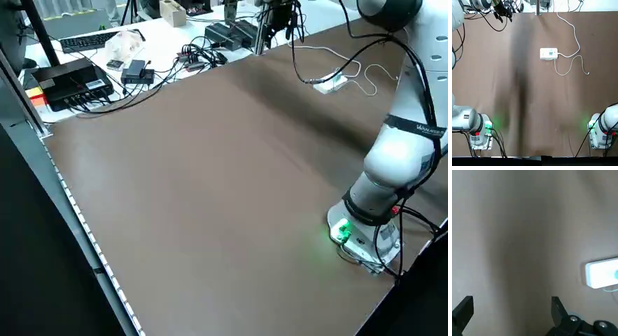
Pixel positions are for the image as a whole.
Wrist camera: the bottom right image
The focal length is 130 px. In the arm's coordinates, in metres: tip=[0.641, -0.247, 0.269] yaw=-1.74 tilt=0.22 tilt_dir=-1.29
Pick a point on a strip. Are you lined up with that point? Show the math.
Strip: at (607, 272)
Spot straight below the gripper: (501, 268)
Offset right in the image ≈ 0.363 m
Offset up in the image ≈ -0.022 m
Image right, in the arm's axes = (cos(yaw), sin(yaw)) = (cos(-1.74), sin(-1.74)) = (-0.168, -0.986)
Image up, in the arm's axes = (-sin(yaw), cos(yaw)) = (0.986, -0.168)
Move = offset right × image right + offset up × image up = 0.363 × (-0.168, -0.986) + (-0.022) × (0.986, -0.168) = (-0.083, -0.354) m
New position = tip + move = (0.641, -0.247) + (-0.083, -0.354) = (0.558, -0.601) m
Length of the move = √((-0.083)² + (-0.354)²) = 0.364 m
Lined up (within 0.02 m)? 0.364 ≥ 0.02, so no
